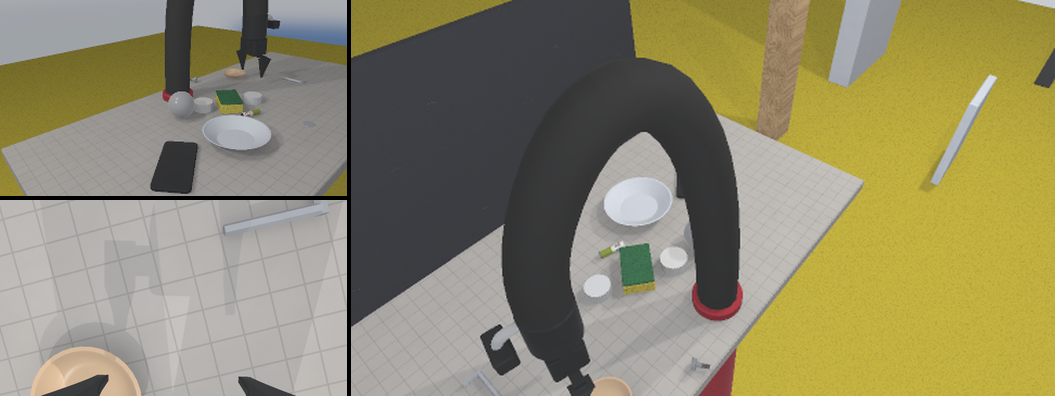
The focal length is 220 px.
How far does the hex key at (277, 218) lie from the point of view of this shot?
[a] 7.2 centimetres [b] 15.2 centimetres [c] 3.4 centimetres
[b] 15.2 centimetres
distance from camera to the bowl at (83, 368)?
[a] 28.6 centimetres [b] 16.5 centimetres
[b] 16.5 centimetres
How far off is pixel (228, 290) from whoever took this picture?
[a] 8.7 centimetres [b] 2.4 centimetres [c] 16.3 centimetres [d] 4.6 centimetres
[c] 16.3 centimetres
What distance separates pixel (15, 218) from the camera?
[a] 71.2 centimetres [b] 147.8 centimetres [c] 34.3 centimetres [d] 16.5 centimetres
[d] 16.5 centimetres
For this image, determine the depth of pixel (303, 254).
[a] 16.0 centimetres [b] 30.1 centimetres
[a] 16.0 centimetres
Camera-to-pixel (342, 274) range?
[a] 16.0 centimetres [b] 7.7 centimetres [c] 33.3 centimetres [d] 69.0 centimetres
[a] 16.0 centimetres
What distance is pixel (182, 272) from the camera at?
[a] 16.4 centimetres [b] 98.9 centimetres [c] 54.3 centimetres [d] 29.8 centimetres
[a] 16.4 centimetres
